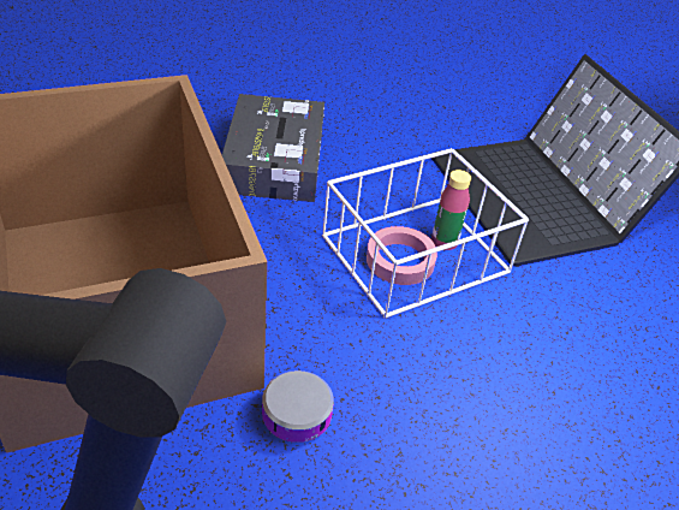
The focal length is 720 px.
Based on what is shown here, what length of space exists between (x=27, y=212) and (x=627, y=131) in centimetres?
95.1

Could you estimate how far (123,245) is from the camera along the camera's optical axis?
106.3 cm

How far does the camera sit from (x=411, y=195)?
1218mm

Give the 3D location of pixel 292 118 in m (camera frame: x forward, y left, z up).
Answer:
(1.250, 0.082, 0.238)

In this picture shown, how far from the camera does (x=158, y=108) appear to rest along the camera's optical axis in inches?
40.22

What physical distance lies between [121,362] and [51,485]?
0.50 m

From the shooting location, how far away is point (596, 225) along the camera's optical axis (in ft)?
3.87

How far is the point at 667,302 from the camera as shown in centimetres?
107.9

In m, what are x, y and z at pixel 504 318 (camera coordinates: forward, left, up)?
(1.026, -0.236, -0.090)

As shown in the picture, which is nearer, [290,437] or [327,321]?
[290,437]

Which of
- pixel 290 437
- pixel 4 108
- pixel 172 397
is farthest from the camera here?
pixel 4 108

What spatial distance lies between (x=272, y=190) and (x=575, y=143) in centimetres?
54.0

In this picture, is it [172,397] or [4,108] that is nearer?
[172,397]

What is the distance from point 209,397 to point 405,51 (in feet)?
3.33

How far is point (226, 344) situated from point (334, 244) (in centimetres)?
33.8

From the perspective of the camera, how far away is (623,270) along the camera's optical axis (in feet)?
3.69

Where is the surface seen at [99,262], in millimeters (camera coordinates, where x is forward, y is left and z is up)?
(1033, 347, -11)

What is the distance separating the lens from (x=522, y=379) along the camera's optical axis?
94.7 cm

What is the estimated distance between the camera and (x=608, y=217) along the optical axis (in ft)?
3.87

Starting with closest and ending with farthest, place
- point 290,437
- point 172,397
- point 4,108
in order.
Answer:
point 172,397 → point 290,437 → point 4,108

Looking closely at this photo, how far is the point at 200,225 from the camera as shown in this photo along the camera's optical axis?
1.07 m

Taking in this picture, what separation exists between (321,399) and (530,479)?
0.26 meters
